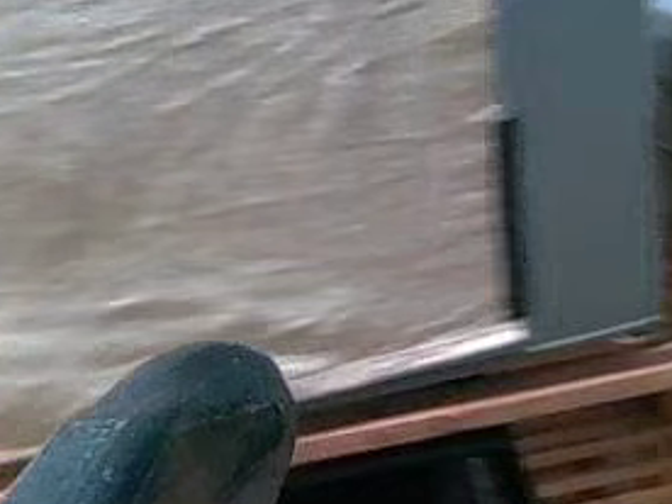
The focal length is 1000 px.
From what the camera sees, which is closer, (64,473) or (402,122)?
(64,473)

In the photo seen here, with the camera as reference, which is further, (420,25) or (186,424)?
(420,25)

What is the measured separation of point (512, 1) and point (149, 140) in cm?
20.0

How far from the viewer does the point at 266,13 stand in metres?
0.504

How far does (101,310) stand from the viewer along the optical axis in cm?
55.2

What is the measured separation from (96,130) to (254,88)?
0.079m

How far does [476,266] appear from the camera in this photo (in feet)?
1.880

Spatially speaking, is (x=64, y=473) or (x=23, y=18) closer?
(x=64, y=473)

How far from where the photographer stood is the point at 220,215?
1.754ft

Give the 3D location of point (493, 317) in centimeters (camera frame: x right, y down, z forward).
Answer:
(9.5, 4.0, 58.9)

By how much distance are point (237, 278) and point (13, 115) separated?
0.445 feet

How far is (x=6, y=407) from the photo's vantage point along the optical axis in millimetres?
572

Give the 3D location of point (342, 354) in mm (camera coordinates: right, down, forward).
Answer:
(5, 60, 579)

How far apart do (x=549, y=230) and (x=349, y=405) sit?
16.3cm

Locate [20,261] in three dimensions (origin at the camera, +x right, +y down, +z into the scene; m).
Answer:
(-0.159, 0.006, 0.539)

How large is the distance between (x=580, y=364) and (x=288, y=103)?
10.36 inches

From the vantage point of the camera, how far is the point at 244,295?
0.555 meters

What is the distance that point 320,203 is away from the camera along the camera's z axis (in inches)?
21.33

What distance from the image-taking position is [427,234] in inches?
21.96

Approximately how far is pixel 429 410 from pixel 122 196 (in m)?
0.219

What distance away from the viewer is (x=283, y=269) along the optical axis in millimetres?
553
